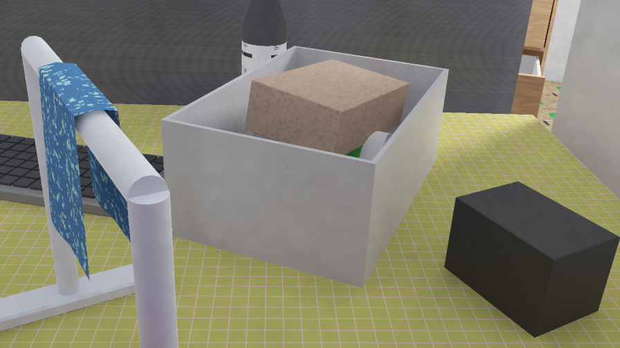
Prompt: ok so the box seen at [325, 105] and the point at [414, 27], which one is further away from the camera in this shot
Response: The point at [414, 27] lies farther out.

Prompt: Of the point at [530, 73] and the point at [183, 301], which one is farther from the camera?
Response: It would be the point at [530, 73].

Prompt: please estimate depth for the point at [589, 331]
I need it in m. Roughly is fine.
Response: About 0.52m from the camera.

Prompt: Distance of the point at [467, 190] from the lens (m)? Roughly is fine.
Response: About 0.74m.

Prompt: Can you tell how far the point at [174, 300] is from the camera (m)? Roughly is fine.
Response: Estimated at 0.27m.

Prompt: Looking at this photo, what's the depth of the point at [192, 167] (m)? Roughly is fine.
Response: 0.58m or so.

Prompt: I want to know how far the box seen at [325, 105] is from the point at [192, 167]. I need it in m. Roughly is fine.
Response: It's about 0.13m.

